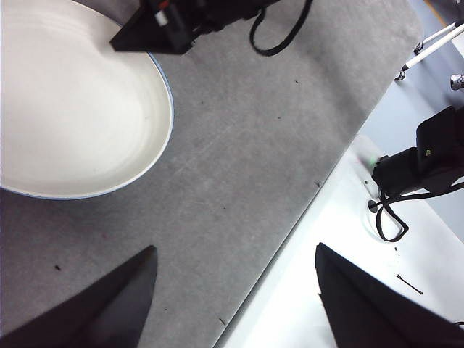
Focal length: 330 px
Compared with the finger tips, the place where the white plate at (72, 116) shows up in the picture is higher.
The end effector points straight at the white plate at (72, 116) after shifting 15.2 cm left and 1.4 cm up.
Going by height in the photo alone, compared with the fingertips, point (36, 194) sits higher.
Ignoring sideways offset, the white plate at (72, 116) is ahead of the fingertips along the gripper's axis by 19.9 cm.
